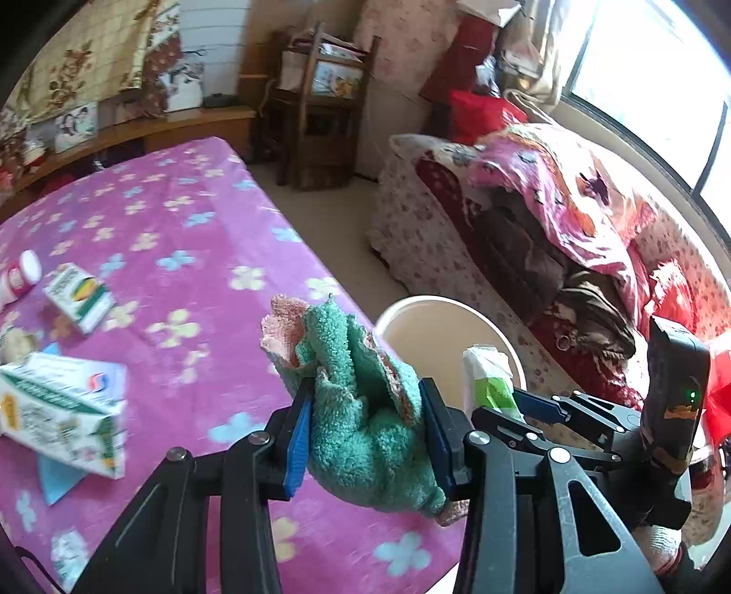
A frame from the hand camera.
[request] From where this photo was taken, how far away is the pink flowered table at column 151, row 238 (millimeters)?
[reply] Its depth is about 277 millimeters.
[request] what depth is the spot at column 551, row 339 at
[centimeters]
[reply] About 54.4 centimeters from the camera.
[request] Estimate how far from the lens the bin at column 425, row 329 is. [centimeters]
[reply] The camera is 49.9 centimeters from the bin at column 425, row 329.
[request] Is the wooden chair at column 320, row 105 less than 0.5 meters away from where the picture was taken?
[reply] no
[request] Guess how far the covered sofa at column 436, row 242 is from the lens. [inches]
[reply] Its depth is about 31.0 inches.
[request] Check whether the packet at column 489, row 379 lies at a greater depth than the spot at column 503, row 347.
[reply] no
